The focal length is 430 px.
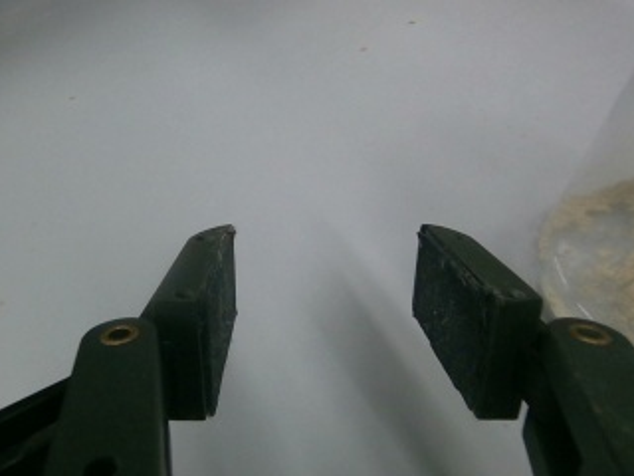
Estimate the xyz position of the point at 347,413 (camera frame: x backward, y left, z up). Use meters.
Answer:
(-0.130, -0.009, -0.053)

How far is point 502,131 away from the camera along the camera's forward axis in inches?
6.95

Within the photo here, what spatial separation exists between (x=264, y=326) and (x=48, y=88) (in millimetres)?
200

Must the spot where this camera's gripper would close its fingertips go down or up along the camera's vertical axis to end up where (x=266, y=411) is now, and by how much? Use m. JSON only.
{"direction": "down", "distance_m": 0.048}

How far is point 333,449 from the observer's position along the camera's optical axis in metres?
0.126

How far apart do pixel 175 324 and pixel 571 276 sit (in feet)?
0.417

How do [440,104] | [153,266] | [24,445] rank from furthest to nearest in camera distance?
[440,104] > [153,266] > [24,445]

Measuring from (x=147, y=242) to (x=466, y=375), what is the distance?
137 millimetres

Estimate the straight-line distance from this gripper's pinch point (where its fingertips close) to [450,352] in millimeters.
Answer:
40

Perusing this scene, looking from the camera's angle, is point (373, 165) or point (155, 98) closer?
point (373, 165)

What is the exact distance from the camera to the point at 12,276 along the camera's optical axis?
173 millimetres

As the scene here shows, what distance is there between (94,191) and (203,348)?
0.151m

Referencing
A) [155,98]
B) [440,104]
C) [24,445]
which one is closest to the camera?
[24,445]

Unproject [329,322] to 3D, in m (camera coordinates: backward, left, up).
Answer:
(-0.145, -0.004, -0.028)

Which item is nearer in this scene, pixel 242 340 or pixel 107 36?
pixel 242 340

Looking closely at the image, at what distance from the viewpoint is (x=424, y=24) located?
8.55 inches

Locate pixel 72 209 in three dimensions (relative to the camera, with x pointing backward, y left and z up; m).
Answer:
(-0.188, 0.111, 0.013)

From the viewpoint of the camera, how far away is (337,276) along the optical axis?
0.154 m

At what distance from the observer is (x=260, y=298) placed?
153mm

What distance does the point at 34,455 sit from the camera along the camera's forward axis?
0.059 m

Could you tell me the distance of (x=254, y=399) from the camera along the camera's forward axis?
136 millimetres

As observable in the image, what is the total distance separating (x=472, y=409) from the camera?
3.02 inches

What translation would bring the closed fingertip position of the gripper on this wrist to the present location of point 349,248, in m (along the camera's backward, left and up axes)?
(-0.046, -0.009, 0.002)

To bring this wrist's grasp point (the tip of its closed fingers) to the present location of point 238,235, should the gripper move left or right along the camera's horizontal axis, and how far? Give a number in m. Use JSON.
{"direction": "left", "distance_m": 0.033}

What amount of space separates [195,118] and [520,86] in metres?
0.147

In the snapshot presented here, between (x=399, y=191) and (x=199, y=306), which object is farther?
(x=399, y=191)

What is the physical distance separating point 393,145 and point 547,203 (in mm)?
61
